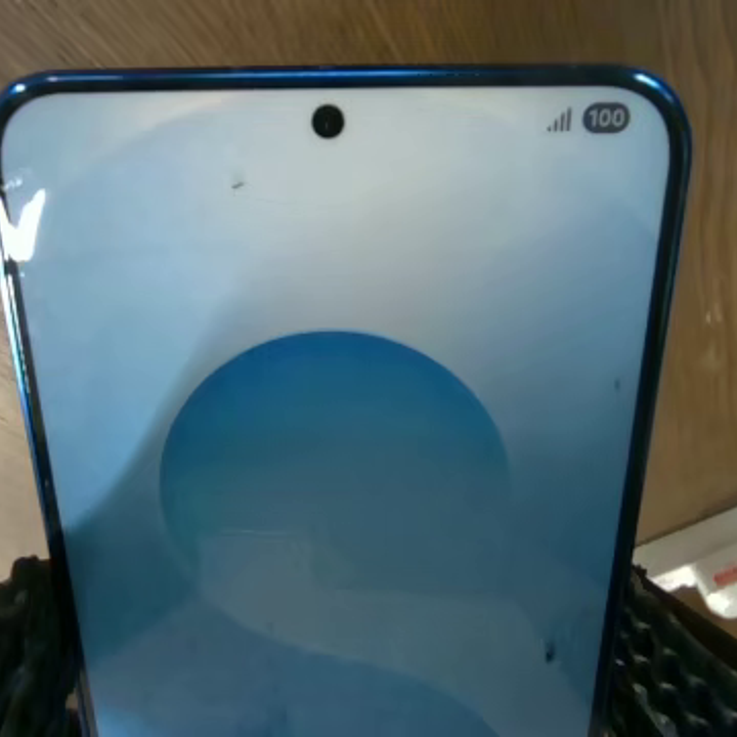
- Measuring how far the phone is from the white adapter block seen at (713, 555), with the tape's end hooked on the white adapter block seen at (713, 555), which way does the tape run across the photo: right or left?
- left
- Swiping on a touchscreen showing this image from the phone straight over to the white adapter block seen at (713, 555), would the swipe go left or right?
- right
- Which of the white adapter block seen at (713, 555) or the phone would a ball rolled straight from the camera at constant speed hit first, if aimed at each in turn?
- the phone
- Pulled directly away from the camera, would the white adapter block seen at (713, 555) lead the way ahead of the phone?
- yes
